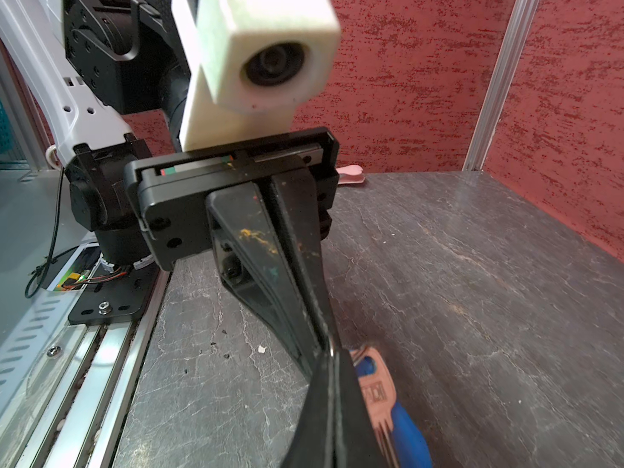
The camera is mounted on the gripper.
If the gripper were to line up with the key seen at 379,395, would it shift left or right?
Answer:
right
In the wrist cam, what up/down offset separates the end effector's pointing axis from the key seen at 379,395? Roughly is fine.
Answer:
1 cm down
